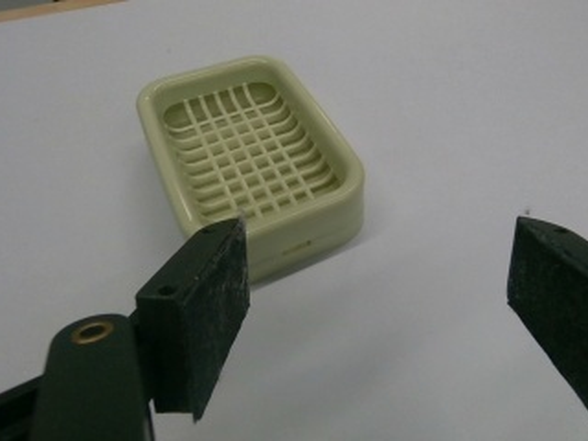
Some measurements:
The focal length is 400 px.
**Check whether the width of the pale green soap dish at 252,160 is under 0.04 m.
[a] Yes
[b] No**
[b]

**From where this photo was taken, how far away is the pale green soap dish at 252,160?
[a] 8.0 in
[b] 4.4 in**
[a]

